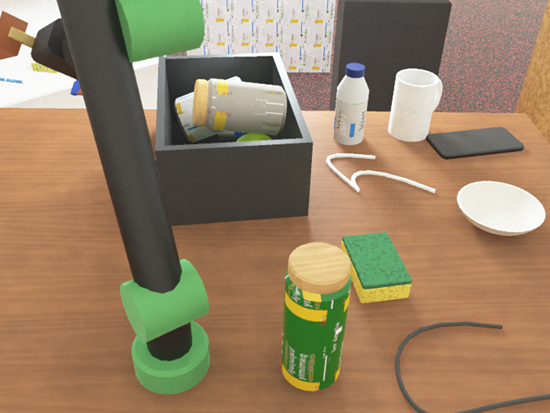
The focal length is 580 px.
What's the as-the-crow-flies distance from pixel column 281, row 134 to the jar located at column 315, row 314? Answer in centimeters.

about 47.6 centimetres

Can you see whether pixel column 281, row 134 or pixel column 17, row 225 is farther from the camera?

pixel column 281, row 134

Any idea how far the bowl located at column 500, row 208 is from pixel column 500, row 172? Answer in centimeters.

about 10.5 centimetres

